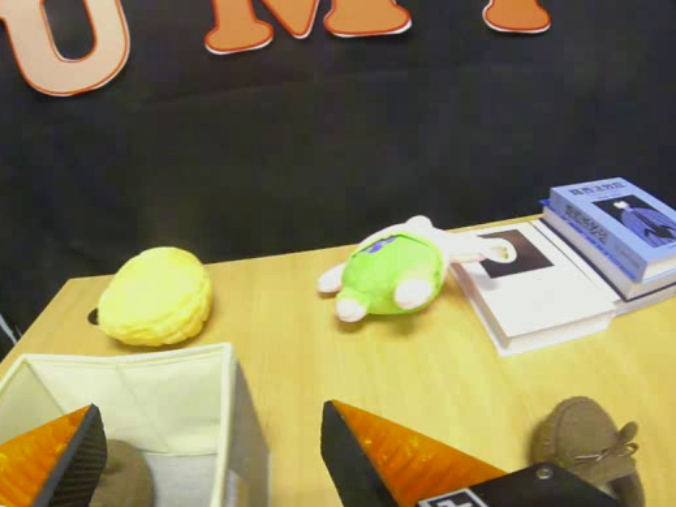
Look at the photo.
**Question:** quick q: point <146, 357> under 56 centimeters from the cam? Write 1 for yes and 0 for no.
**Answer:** 1

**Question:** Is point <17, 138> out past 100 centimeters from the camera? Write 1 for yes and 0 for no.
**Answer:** 0

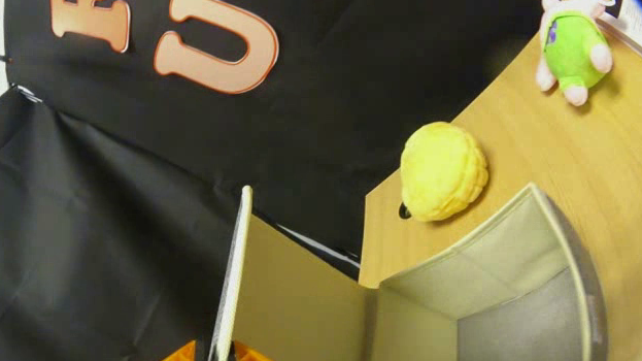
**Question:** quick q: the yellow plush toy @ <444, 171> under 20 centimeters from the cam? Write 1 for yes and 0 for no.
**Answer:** 0

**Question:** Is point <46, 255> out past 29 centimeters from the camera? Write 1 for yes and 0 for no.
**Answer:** 1

